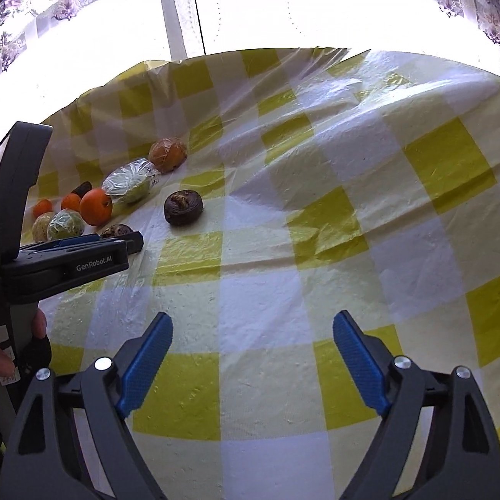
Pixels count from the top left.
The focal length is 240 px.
[INFO] width of the dark round fruit at <182, 205> in scene: 3.9 cm
[INFO] the green fruit at <67, 223> depth: 23.1 cm
